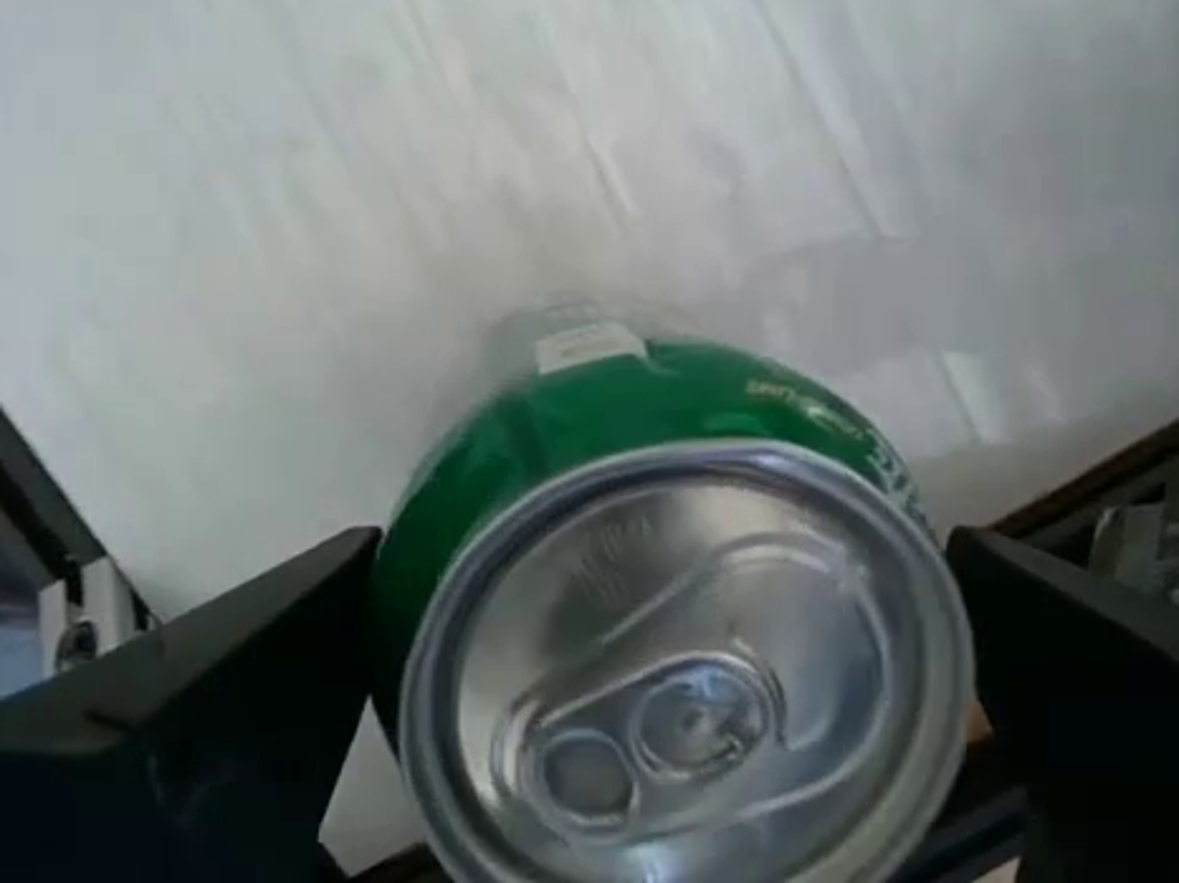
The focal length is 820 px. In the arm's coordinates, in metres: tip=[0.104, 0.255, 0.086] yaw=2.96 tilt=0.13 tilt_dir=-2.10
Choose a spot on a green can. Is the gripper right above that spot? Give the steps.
Green can: at (676, 656)
Going straight down, the gripper lands at: (678, 566)
Gap right in the picture: about -0.004 m
Gap up in the picture: about 0.005 m (measured parallel to the ground, though from here the point appears below the landing spot)
Picture right, in the arm's axes = (cos(yaw), sin(yaw)) = (cos(2.96), sin(2.96)) = (-0.984, 0.181)
Picture up, in the arm's axes = (-sin(yaw), cos(yaw)) = (-0.181, -0.984)
Move = gap right * picture right + gap up * picture up = -0.004 * (-0.984, 0.181) + 0.005 * (-0.181, -0.984) = (0.003, -0.006) m
Goal = tip + move = (0.104, 0.255) + (0.003, -0.006) = (0.107, 0.249) m
Length of the move = sqrt(0.003^2 + (-0.006)^2) = 0.007 m
Lined up (within 0.02 m)? 0.007 < 0.02, so yes
